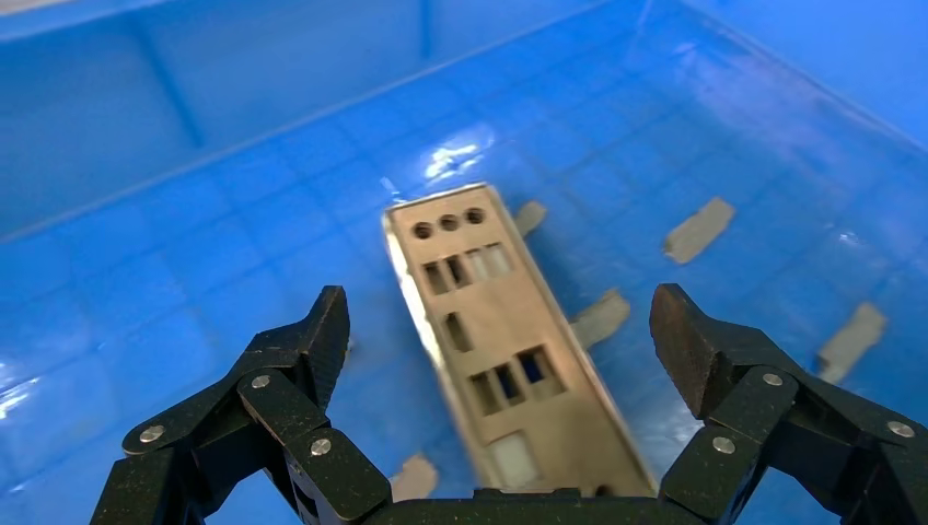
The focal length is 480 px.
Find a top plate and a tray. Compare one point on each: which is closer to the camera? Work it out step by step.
Top plate: pixel (493, 316), depth ≈ 16.4 cm
Tray: pixel (164, 164), depth ≈ 20.1 cm
Depths: 16.4 < 20.1
Closer: top plate
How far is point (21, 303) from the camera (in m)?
0.171
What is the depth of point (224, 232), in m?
0.192
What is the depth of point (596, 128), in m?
0.238
